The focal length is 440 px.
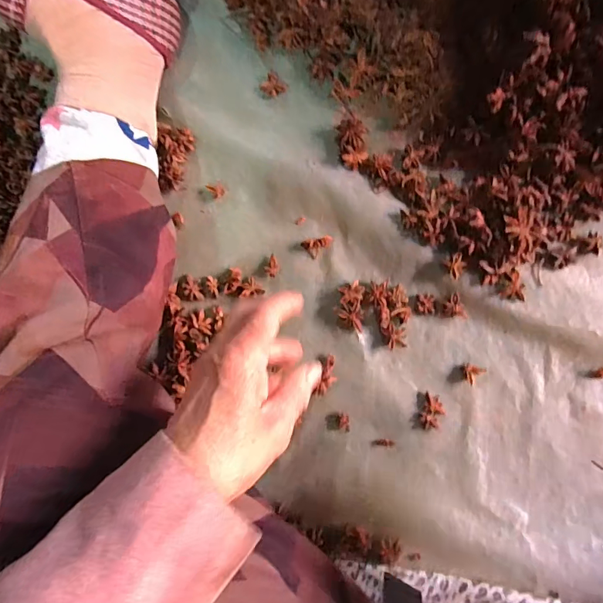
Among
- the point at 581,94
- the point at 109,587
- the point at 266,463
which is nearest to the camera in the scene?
the point at 109,587

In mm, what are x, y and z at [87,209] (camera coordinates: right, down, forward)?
(-159, -68, 326)

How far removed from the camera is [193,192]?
0.436 metres

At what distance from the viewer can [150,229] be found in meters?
0.360

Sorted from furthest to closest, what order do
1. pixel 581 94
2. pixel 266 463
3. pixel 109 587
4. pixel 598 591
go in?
pixel 598 591
pixel 581 94
pixel 266 463
pixel 109 587

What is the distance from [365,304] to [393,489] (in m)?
0.170

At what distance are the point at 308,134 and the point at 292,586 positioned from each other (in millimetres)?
377

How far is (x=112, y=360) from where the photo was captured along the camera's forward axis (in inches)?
11.89

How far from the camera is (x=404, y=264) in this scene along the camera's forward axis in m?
0.399

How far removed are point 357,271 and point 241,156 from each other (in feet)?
0.515

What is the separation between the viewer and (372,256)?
40.6 cm

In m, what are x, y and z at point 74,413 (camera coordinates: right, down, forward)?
(-0.146, 0.072, 0.282)

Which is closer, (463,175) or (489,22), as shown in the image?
(489,22)

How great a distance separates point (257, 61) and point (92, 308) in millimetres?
285

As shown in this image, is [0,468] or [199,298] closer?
[0,468]

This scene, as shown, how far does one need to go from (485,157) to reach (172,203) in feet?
0.955

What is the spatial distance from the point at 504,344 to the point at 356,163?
209 mm

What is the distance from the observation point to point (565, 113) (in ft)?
1.143

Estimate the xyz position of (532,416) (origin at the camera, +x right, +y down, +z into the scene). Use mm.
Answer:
(202, 101, 385)

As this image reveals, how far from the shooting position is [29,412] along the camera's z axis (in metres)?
0.273

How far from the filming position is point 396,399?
402 mm

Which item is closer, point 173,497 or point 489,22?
point 173,497

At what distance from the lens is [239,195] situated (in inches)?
16.88
